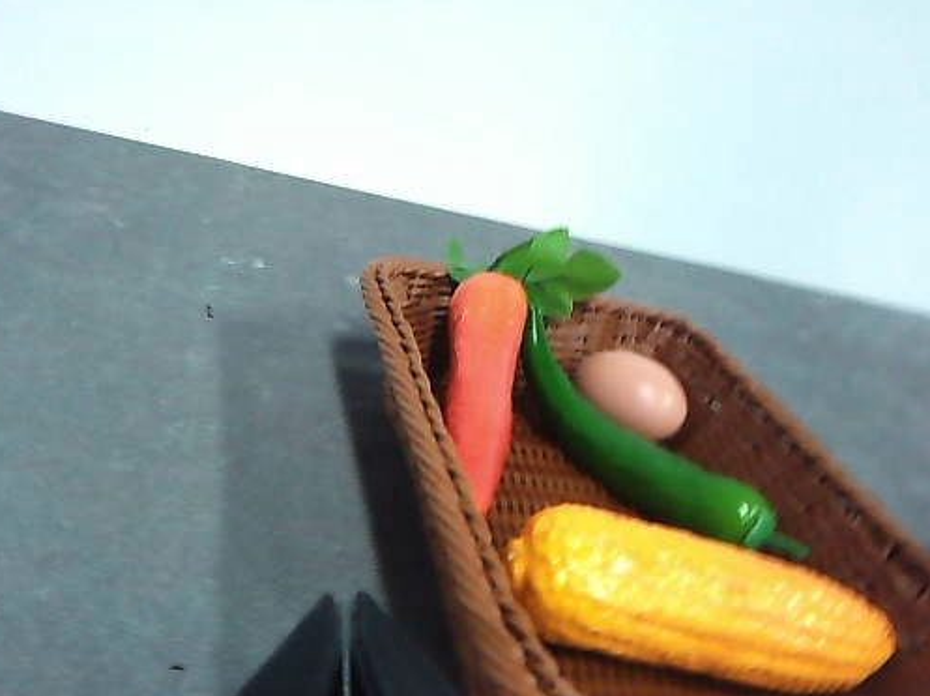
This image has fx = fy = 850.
Suppose the egg at (x=633, y=393) gets packed so it sits right over the carrot. In the photo, does the egg at (x=633, y=393) move right or left?
left
If you cropped inward from the left edge of this photo, which would be cut off first, the green pepper at (x=642, y=470) or the carrot?
the carrot
Would `dist(the corn) < dist(the egg at (x=633, y=393))` evaluate to true, with dist measured from the camera?
yes
Imagine walking toward the camera from a point far beyond both objects along its line of sight. Which would you reach second, the egg at (x=633, y=393) or the corn?
the corn
